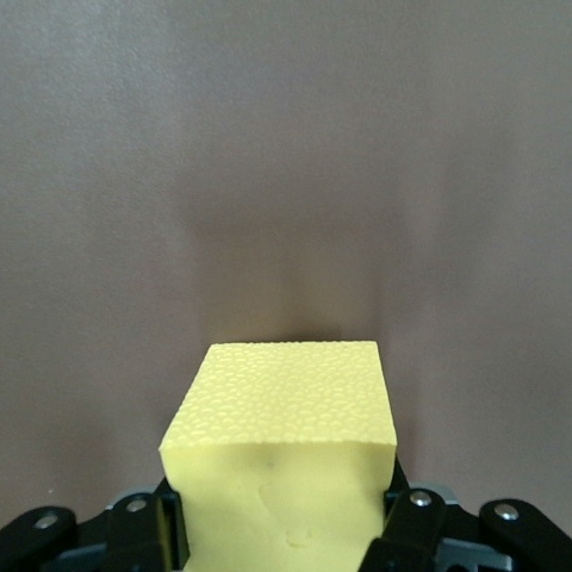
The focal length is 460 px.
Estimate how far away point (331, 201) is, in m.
0.16
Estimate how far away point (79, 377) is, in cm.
16.7
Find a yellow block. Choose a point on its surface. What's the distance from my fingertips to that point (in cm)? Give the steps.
Where the fingertips would meet: at (290, 455), depth: about 16.4 cm
Yellow block: at (277, 449), depth: about 11.1 cm
Forward = object depth - fingertip depth = 11.1 - 16.4 = -5.3 cm
Right of the fingertips: about 0.0 cm
Down from the fingertips: about -2.1 cm
Total distance = sqrt(forward^2 + right^2 + down^2) = sqrt((-5.3)^2 + 0.0^2 + (-2.1)^2) = 5.7 cm
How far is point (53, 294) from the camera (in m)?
0.16
